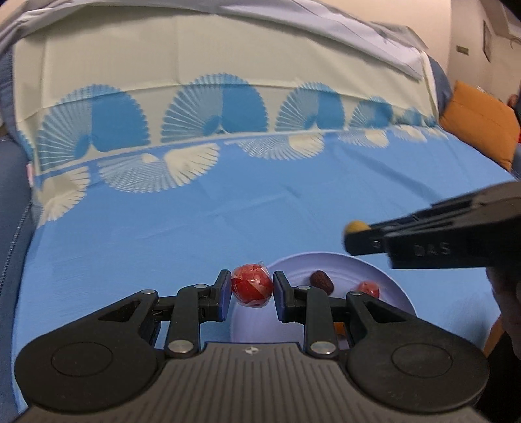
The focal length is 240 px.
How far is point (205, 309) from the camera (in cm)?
9.8
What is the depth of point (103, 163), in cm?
44.1
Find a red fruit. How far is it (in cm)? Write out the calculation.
Location: (252, 285)
Edges: (252, 264), (252, 307)
Size in the image = 307 - 264 = 43 px
Real size ≈ 2.8 cm
Distance = focal length × real size / size in the image = 240 × 2.8 / 43 = 15.6 cm
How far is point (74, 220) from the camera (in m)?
0.344
